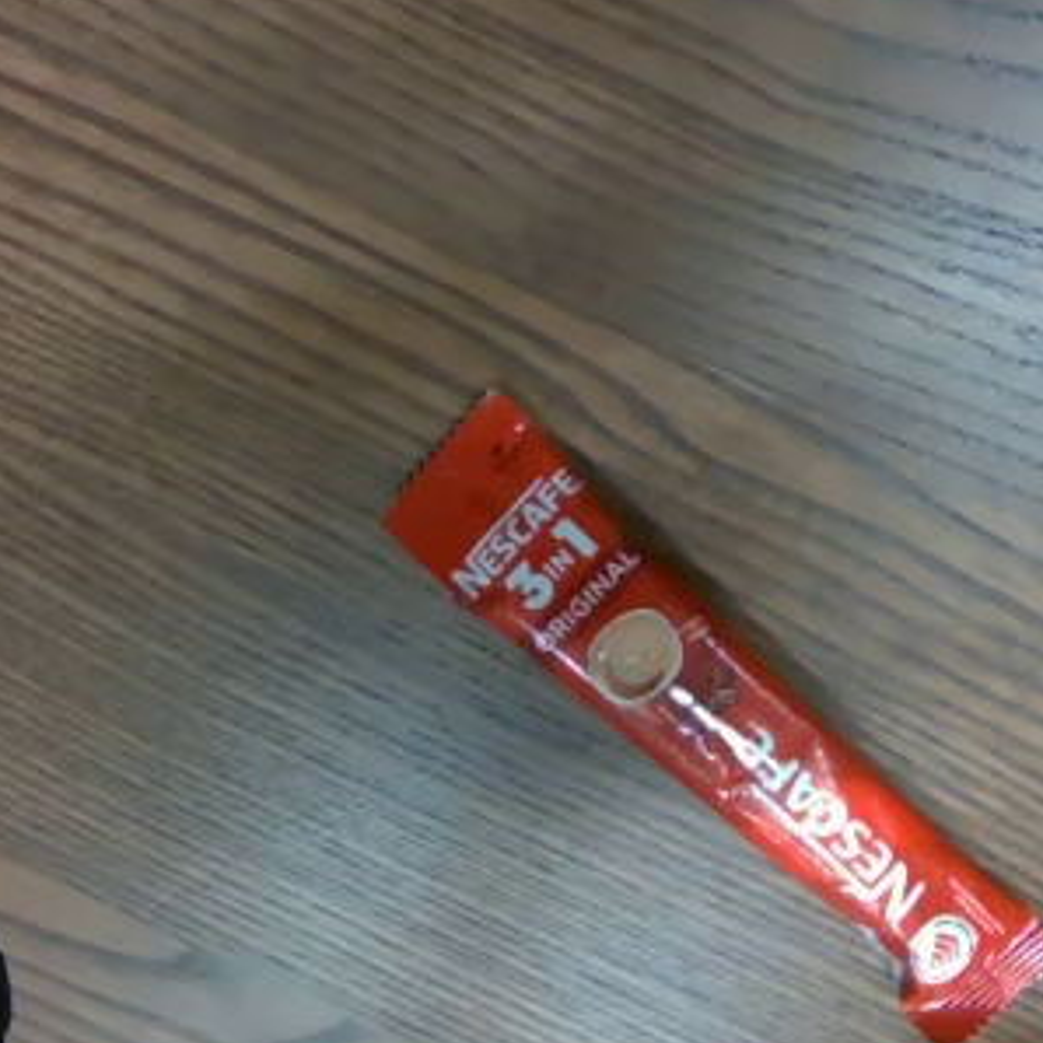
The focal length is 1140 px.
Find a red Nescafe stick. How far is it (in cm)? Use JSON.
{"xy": [502, 519], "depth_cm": 20.8}
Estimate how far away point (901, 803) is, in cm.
22.1
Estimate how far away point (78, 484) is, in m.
0.223
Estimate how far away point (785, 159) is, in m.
0.195
